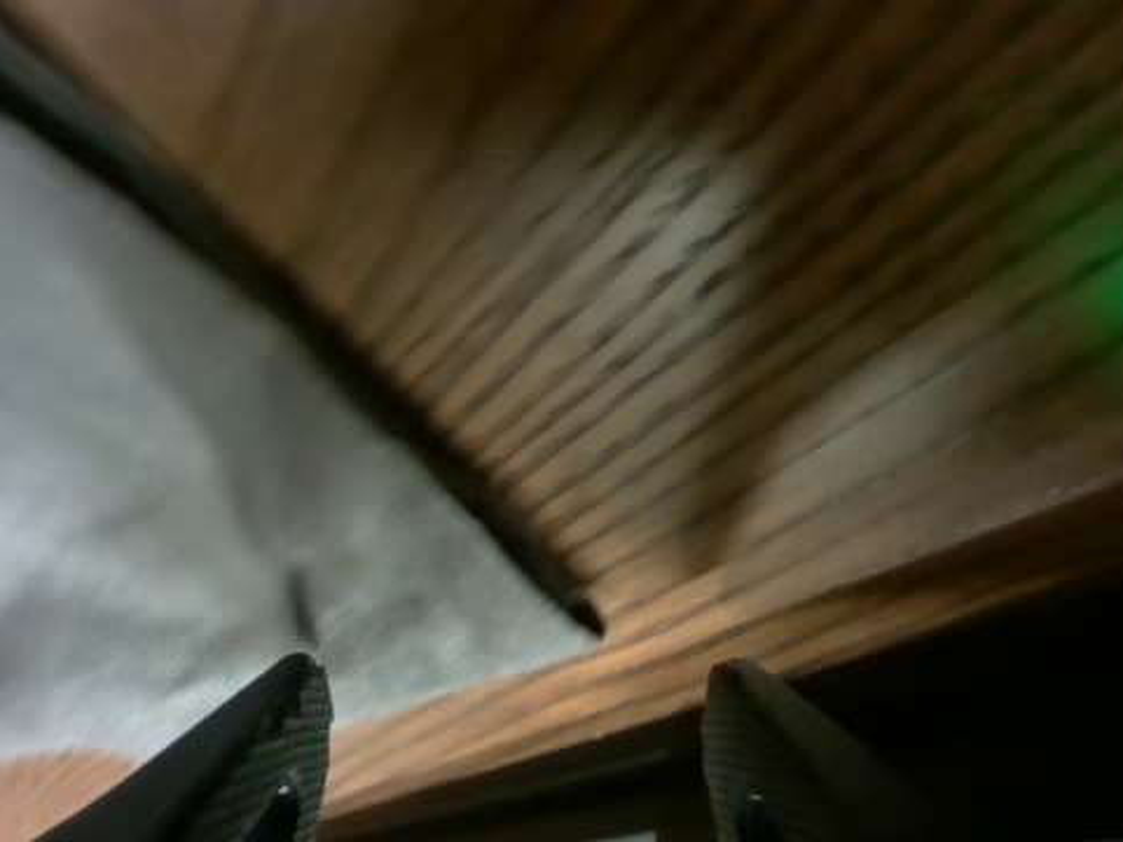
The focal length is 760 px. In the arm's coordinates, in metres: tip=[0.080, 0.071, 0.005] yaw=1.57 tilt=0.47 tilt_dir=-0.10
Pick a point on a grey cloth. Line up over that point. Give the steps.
Grey cloth: pixel (78, 454)
Spot straight below the gripper: (520, 580)
Gap right in the picture ~ -0.052 m
Gap up in the picture ~ 0.024 m
Picture right, in the arm's axes = (cos(yaw), sin(yaw)) = (cos(1.57), sin(1.57)) = (0.001, 1.000)
Picture up, in the arm's axes = (-sin(yaw), cos(yaw)) = (-1.000, 0.001)
Move = gap right * picture right + gap up * picture up = -0.052 * (0.001, 1.000) + 0.024 * (-1.000, 0.001) = (-0.024, -0.052) m
Goal = tip + move = (0.080, 0.071) + (-0.024, -0.052) = (0.056, 0.019) m
Distance to move = sqrt((-0.024)**2 + (-0.052)**2) = 0.057 m
Already lined up (within 0.02 m)? 0.057 >= 0.02, so no
